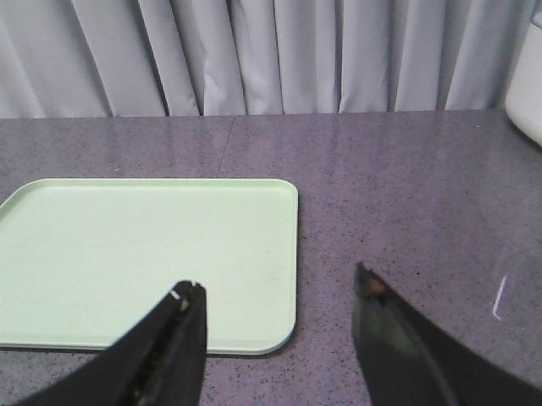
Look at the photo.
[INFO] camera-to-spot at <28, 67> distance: 0.75 metres.
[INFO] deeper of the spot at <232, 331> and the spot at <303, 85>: The spot at <303, 85>.
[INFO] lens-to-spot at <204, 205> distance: 0.53 metres.
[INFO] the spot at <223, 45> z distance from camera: 0.71 metres.
